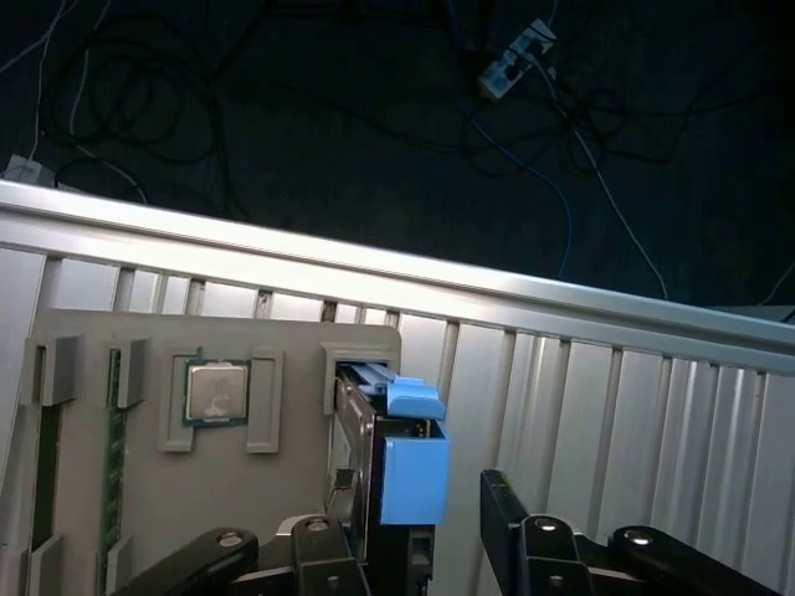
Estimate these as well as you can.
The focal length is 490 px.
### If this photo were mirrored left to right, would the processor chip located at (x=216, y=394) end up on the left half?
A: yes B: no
B

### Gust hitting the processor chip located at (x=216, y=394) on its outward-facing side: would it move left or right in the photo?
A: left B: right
B

